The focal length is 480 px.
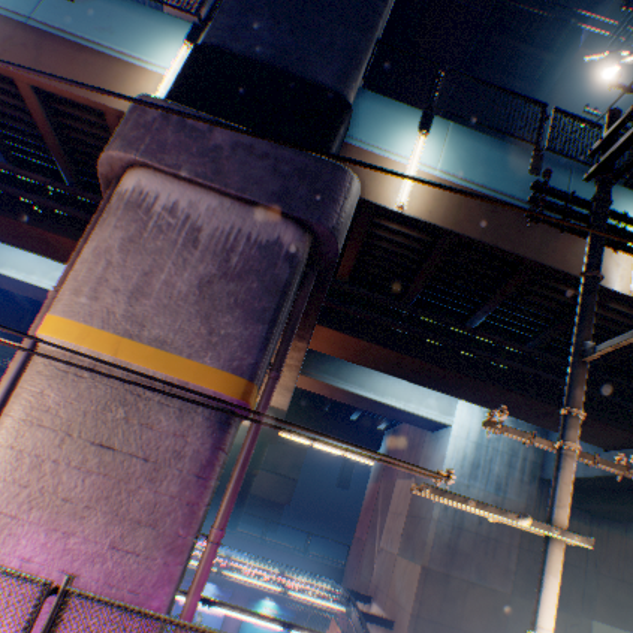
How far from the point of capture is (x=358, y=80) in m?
9.73

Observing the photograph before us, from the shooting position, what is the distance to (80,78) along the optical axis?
9.61m

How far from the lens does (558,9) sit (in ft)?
68.1

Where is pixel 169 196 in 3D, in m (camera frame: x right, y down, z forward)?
(-2.37, -1.93, 8.10)

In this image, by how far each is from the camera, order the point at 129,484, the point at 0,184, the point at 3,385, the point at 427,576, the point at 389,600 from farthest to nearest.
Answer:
the point at 389,600 > the point at 427,576 > the point at 0,184 > the point at 3,385 > the point at 129,484

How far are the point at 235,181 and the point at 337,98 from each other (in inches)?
107

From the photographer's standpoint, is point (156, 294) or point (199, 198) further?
point (199, 198)

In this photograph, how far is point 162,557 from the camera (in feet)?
20.7

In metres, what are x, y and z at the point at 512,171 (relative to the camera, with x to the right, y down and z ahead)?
(4.13, -3.01, 10.03)

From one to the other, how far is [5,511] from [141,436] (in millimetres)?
1854

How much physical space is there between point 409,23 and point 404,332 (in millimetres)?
16093

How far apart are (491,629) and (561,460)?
13.5 metres

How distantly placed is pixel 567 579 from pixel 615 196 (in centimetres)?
1306

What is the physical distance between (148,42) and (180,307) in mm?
6015

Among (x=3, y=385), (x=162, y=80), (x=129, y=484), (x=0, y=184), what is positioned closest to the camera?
(x=129, y=484)

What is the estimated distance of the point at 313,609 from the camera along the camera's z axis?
2254 centimetres

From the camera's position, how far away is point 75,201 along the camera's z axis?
493 inches

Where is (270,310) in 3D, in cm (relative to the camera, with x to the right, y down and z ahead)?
(-72, -7, 767)

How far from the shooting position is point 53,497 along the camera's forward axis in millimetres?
6416

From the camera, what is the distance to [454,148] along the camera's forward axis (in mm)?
10049

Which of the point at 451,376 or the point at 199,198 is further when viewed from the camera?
the point at 451,376

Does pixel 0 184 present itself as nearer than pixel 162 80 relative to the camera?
No

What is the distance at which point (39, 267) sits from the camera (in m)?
17.5
